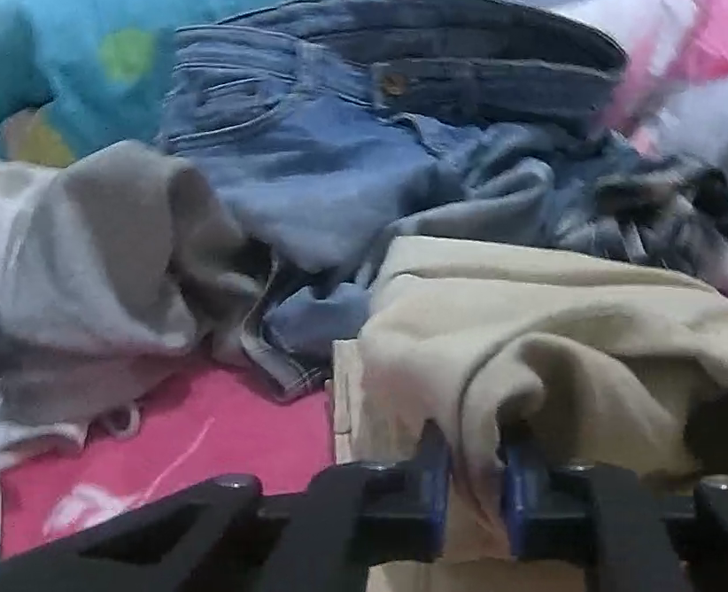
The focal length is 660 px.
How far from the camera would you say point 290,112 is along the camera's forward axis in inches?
16.71

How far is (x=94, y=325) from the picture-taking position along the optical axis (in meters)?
0.314

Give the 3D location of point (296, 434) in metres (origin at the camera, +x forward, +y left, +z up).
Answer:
(0.329, 0.035, -0.069)

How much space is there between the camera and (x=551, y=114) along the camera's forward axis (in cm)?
46.6

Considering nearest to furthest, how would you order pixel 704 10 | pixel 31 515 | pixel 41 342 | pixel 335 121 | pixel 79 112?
pixel 31 515 → pixel 41 342 → pixel 335 121 → pixel 79 112 → pixel 704 10

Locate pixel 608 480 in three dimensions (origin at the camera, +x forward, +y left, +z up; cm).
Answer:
(9.5, -3.7, -2.9)

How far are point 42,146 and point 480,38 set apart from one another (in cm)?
37.9

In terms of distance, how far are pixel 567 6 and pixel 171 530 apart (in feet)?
1.991

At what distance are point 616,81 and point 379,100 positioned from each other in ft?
0.573

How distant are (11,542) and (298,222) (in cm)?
23.7

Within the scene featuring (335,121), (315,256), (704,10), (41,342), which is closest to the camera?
(41,342)

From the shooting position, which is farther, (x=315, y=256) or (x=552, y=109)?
(x=552, y=109)

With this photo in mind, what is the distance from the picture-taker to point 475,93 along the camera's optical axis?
1.541ft

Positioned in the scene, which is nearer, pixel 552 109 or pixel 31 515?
pixel 31 515

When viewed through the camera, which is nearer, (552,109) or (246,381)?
(246,381)

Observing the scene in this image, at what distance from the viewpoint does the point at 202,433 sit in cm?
33.7

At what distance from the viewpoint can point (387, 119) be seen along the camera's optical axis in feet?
1.529

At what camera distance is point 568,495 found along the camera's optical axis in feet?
0.322

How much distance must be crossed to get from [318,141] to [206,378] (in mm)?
164

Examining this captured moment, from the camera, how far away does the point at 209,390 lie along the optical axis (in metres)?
0.380

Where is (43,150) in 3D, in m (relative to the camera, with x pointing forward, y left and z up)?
(0.521, 0.284, 0.123)

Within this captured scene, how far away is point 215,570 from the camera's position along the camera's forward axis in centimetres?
7.8

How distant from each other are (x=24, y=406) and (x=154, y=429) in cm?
7.3
